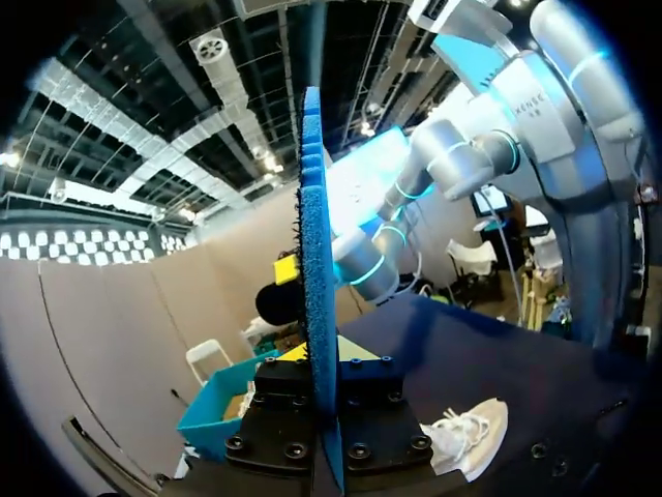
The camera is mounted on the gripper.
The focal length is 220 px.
Question: Not the pixel distance, the real one: how far is pixel (369, 123) from pixel (474, 414)?
Answer: 26.8 ft.

Question: Not the pixel distance, the real one: how far is pixel (282, 230) from pixel (183, 270)?
Answer: 4.4 ft.

Question: Not the pixel distance, the real one: how far is pixel (206, 335) from pixel (240, 99)?
Answer: 15.1 ft.

Question: Is pixel (369, 123) out past 9 ft from the camera? (yes/no)
Answer: Yes.

Question: Depth estimate for pixel (183, 270), please.
Answer: 7.3 ft.

Question: whether pixel (474, 414) is farther from the viewer than pixel (451, 230)
(yes/no)
Answer: No.

Question: Pixel (240, 99) or pixel (206, 335): which one is farther away from the camera?
Answer: Pixel (240, 99).

Question: Let me know the depth of pixel (282, 230).
Answer: 8.1 ft.

